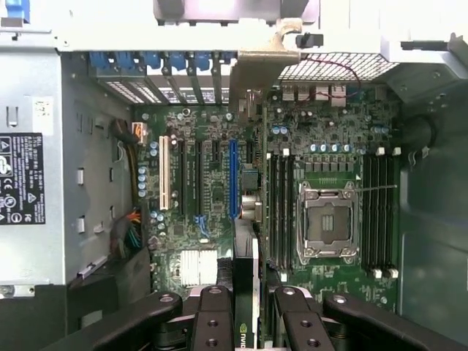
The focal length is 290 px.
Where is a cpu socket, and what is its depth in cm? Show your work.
Position in the image: (327, 217)
Edges: (327, 189), (327, 257)
Size in the image = 257 - 189 = 68 px
Physical size ≈ 8.3 cm
Depth = focal length × physical size / size in the image = 290 × 8.3 / 68 = 35.4 cm
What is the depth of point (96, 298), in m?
0.222
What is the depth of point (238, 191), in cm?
34.6
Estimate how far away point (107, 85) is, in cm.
25.8
